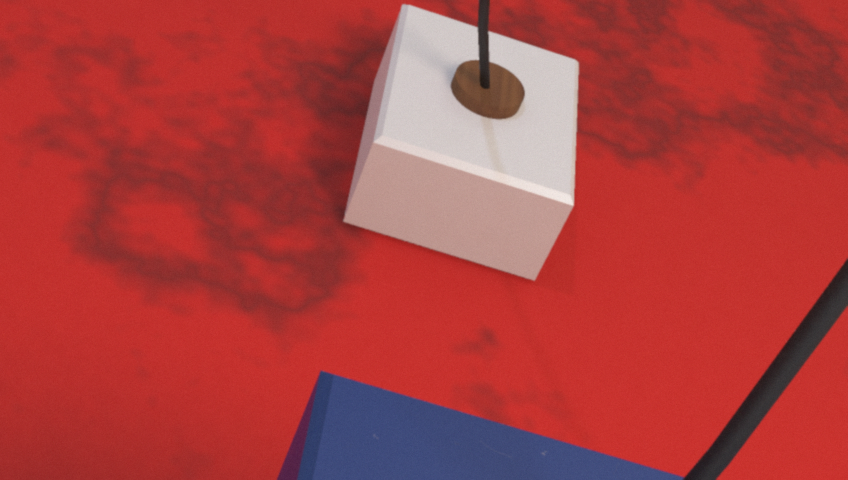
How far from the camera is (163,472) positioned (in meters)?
0.37

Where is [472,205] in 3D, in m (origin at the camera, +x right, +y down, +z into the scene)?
(0.015, -0.011, 0.447)

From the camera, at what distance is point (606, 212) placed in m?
0.51

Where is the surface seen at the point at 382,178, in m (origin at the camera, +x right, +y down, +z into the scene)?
(-0.013, -0.019, 0.444)

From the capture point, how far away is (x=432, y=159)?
43.7cm

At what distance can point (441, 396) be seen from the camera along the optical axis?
0.42 m

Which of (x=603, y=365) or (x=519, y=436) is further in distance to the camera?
(x=603, y=365)

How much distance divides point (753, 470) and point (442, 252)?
119 millimetres

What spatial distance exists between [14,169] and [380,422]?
0.799ft

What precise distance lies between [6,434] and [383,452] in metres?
0.18

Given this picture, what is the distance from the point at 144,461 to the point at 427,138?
135 millimetres

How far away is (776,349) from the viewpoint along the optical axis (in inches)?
18.96

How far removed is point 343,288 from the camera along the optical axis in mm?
438

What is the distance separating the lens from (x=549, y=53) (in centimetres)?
49.7

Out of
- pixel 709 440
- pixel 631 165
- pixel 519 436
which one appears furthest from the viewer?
pixel 631 165

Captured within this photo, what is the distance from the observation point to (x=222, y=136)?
1.546 ft

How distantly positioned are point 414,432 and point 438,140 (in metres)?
0.23

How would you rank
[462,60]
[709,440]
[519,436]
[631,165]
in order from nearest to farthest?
[519,436], [709,440], [462,60], [631,165]

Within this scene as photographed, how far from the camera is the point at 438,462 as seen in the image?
22.1 cm

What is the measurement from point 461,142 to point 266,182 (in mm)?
66

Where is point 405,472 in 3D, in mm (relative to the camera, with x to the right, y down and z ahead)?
(-3, 35, 217)

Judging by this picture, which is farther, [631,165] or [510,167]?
[631,165]

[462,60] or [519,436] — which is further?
[462,60]
